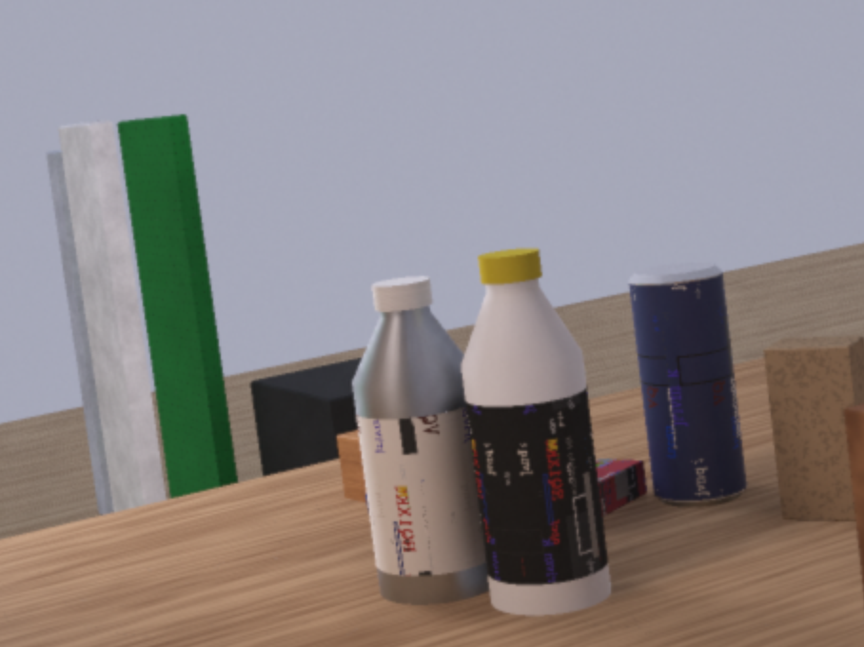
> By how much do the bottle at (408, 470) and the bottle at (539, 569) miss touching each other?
0.6 cm
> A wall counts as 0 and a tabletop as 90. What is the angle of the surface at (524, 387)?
0 degrees
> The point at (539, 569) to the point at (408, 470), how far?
8.3 cm
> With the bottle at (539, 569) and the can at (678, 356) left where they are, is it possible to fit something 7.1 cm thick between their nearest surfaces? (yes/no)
Yes
